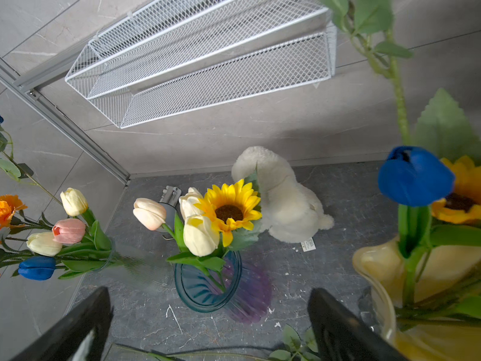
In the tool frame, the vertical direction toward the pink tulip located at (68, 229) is down.
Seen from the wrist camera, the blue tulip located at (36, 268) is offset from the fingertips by 255 millimeters to the left.
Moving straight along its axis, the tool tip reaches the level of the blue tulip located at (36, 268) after 141 millimeters.
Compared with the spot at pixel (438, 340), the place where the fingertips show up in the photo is higher.
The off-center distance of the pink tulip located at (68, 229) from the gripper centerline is 211 millimeters to the left.
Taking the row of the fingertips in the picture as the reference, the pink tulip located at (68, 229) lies above it.
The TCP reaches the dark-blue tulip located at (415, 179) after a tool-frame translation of 132 millimeters to the right, 29 millimeters up and 57 millimeters forward.
